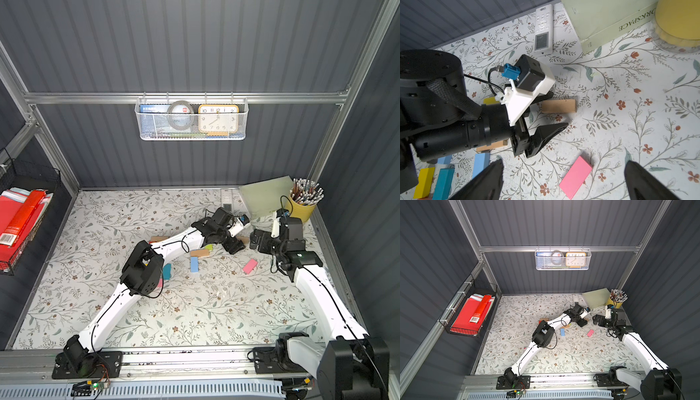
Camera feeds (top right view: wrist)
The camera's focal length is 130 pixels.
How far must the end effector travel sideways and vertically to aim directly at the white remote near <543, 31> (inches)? Just 2.5 inches left and 2.9 inches up.
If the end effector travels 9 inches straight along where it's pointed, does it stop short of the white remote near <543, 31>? Yes.
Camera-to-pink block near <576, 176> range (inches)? 8.8 inches from the camera.
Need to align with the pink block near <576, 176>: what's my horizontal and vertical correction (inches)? The offset is 0.6 inches right and 5.1 inches down.
